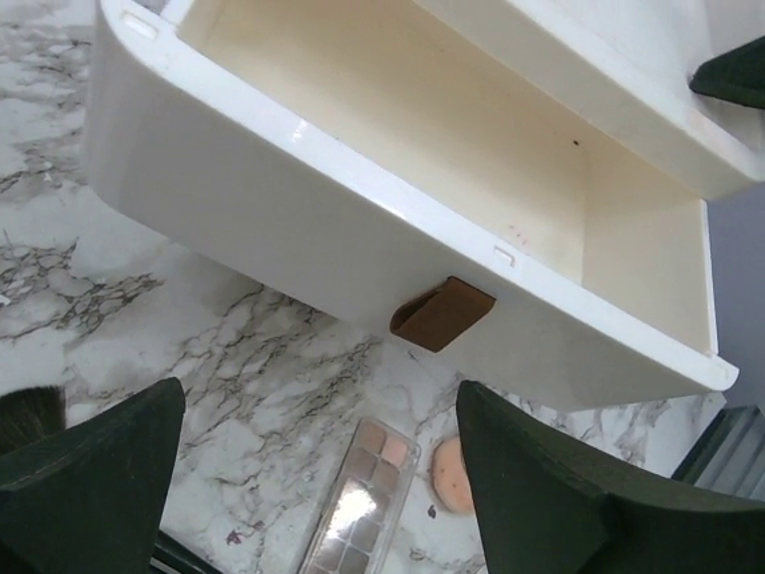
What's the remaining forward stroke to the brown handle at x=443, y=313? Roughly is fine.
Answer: 0.04 metres
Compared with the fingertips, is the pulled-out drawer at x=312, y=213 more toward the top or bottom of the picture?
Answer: top
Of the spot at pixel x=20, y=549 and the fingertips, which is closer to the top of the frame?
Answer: the fingertips
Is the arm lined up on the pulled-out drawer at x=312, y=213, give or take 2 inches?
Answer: yes
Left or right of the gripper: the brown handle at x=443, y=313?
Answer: right
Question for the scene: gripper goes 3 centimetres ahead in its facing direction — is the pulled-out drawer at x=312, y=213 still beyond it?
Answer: yes
